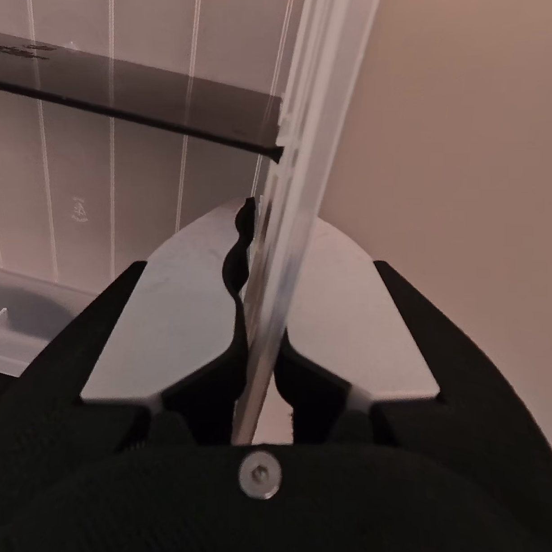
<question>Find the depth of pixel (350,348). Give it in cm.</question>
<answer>Approximately 8 cm.</answer>
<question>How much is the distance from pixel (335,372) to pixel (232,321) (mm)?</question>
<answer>Approximately 24 mm.</answer>
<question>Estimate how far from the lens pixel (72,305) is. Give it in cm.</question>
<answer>Approximately 21 cm.</answer>
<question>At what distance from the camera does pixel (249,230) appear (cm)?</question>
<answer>Approximately 12 cm.</answer>
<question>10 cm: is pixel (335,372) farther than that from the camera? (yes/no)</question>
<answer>No.</answer>
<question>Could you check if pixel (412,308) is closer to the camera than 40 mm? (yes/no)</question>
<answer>No.</answer>
